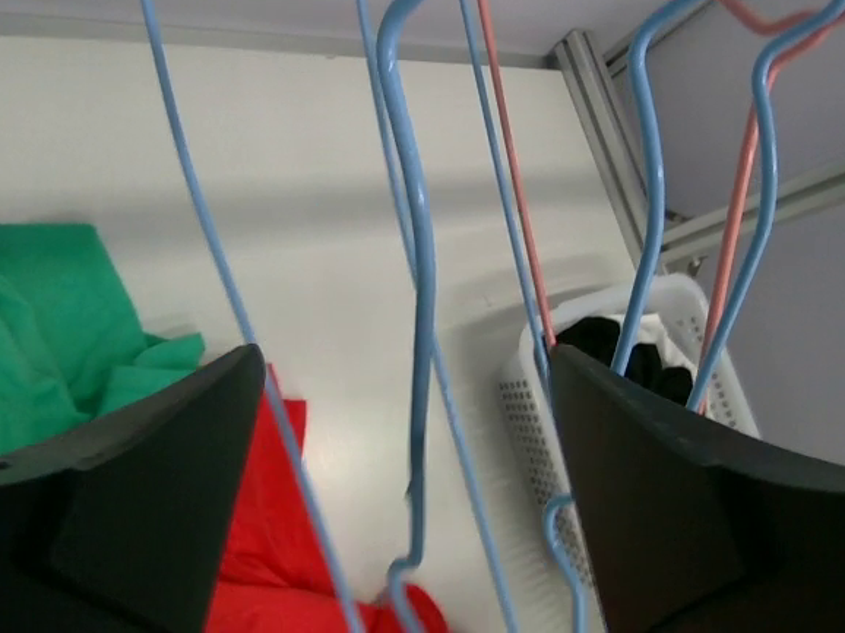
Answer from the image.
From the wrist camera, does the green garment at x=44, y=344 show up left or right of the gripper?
Left
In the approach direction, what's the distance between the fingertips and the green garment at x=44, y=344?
0.14 metres
